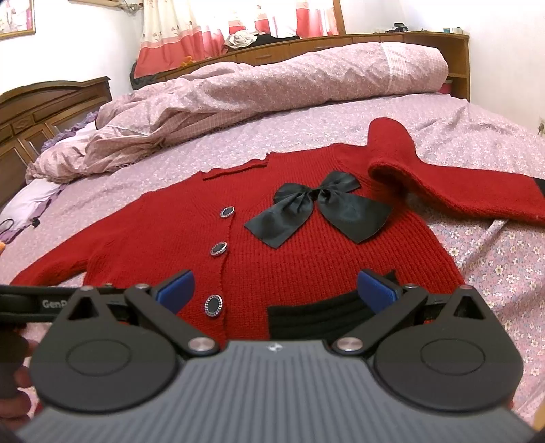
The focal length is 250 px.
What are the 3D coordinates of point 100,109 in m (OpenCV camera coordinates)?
(-0.888, -0.505, 0.988)

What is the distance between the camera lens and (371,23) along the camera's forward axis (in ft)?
6.796

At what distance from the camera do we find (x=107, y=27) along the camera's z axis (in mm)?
1599

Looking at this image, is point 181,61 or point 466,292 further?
point 181,61

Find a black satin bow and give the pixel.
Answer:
(353, 214)

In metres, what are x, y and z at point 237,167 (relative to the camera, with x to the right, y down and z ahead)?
(-0.072, -0.079, 0.464)

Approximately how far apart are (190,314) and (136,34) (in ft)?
10.463

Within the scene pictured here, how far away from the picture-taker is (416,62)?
669 millimetres

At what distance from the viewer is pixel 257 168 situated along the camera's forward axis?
1.436 feet

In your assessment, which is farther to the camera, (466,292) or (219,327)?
(219,327)

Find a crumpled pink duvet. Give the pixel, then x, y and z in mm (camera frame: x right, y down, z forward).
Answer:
[273, 78], at (-9, -385, 678)

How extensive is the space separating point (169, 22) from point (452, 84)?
2.811 meters

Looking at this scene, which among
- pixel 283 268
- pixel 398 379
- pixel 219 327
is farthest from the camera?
pixel 283 268

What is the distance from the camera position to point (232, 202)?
35.2 centimetres

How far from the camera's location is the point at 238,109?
2.341 feet

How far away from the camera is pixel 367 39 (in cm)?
188.5

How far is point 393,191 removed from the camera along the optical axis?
0.270 m

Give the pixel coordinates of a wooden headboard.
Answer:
(41, 109)

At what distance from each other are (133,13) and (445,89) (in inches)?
132.71

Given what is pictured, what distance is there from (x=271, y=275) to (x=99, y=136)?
810mm
